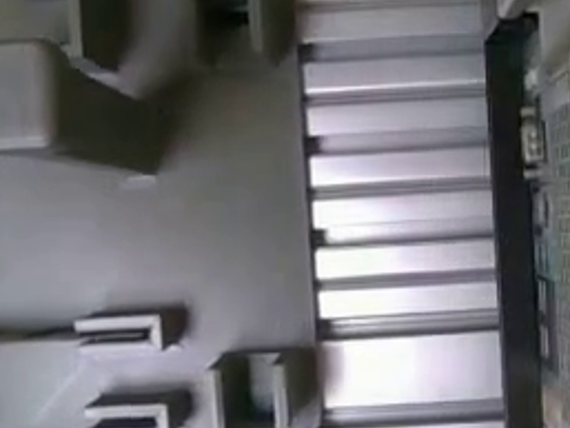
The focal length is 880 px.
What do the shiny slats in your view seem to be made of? Bare, silvery metal
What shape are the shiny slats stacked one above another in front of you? They are long, flat rectangles.
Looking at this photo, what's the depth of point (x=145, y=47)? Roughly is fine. The camera is 37 cm from point (x=145, y=47).
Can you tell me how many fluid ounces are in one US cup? 8 US fluid ounces
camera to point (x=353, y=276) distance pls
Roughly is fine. Around 37 cm.
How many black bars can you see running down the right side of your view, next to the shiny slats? There is one black bar.
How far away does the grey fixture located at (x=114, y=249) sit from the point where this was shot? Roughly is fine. Estimated at 37 cm.
